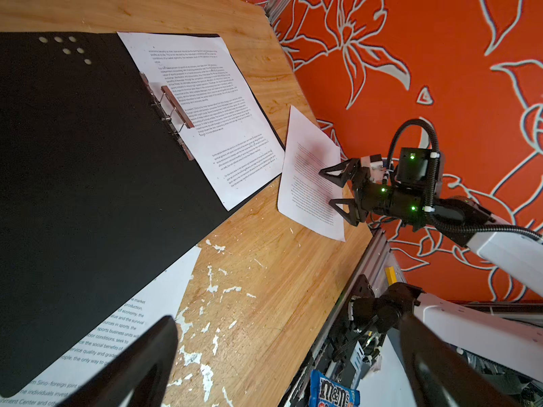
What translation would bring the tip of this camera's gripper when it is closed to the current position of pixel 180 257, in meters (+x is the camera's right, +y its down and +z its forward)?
(-0.129, 0.020, 0.228)

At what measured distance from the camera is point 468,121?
500mm

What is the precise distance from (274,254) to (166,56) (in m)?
0.372

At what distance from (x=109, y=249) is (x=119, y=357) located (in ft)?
0.810

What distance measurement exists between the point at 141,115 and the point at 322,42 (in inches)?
21.81

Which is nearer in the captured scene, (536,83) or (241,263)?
(241,263)

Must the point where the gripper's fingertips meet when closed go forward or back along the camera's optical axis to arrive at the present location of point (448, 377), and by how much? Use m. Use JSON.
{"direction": "back", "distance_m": 0.031}

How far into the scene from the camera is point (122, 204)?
29.8cm

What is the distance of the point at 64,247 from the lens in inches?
10.03

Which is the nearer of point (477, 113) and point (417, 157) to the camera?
point (417, 157)

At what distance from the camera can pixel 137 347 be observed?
0.256ft

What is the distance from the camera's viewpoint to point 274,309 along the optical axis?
0.396 metres

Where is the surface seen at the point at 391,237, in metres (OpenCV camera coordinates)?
(0.399, 0.106, 0.734)

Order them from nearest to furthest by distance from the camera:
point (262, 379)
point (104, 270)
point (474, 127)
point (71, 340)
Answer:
point (71, 340) < point (104, 270) < point (262, 379) < point (474, 127)

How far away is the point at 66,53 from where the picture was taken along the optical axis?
0.302 m

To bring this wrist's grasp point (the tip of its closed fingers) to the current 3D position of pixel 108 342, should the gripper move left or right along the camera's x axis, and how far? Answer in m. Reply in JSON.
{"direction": "left", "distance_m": 0.177}

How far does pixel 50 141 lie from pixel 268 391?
416 mm

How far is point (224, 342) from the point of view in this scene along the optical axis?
33.1 cm

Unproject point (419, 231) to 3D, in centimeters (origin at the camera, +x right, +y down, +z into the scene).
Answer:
(45.4, 8.0, 66.6)

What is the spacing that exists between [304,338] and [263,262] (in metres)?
0.153

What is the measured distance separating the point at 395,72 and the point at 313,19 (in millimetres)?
280

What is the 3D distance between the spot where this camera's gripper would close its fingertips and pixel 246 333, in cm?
29.5

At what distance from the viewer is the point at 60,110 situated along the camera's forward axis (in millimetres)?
283

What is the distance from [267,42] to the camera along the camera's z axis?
603 mm

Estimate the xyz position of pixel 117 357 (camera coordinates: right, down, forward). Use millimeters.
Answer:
(-46, 44, 74)

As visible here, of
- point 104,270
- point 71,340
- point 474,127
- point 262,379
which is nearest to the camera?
point 71,340
